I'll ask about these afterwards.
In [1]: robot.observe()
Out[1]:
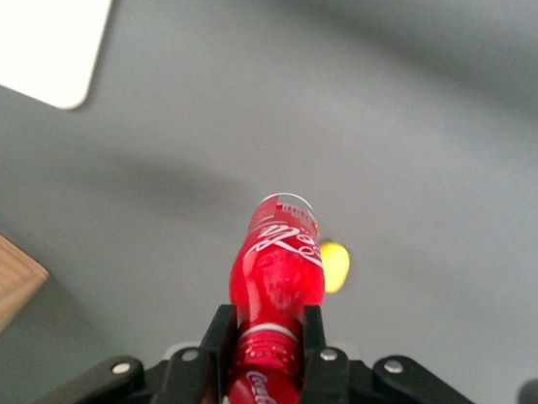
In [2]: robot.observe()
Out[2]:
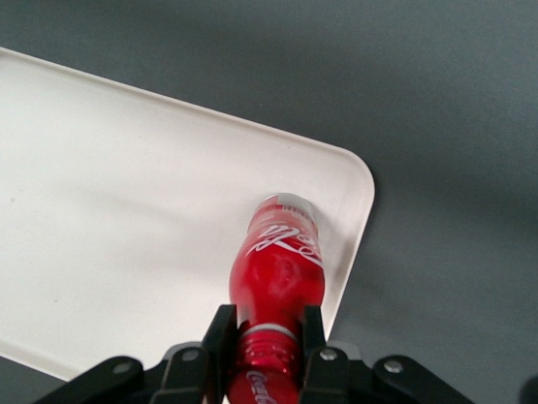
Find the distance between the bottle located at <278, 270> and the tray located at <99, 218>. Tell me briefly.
Estimated: 23.0 centimeters.
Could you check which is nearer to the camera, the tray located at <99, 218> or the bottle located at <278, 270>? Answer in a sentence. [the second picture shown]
It's the bottle.
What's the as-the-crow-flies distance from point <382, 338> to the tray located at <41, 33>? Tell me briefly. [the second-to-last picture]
Around 69.9 centimeters.
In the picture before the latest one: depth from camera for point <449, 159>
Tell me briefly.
55.3 centimeters.
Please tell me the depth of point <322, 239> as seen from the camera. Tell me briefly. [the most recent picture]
Depth: 30.8 centimeters.
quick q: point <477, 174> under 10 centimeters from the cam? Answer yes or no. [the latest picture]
No.
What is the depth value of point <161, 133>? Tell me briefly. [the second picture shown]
32.4 centimeters, roughly.
